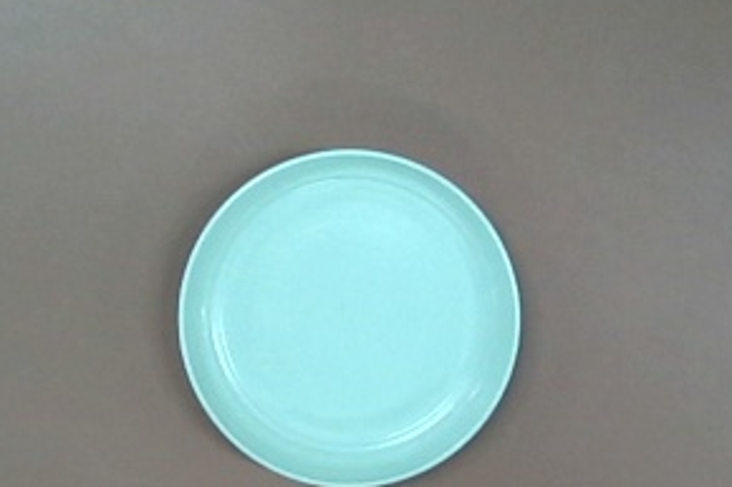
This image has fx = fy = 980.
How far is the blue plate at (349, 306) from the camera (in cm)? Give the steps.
Physical span ≈ 19.9 cm
Edges: (180, 319), (518, 319)
Span in the image = 518 - 180 = 338 px
Distance = focal length * physical span / span in the image = 980 * 19.9 / 338 = 57.7 cm
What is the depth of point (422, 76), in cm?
57.2
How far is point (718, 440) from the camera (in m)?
0.616
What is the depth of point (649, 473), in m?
0.618
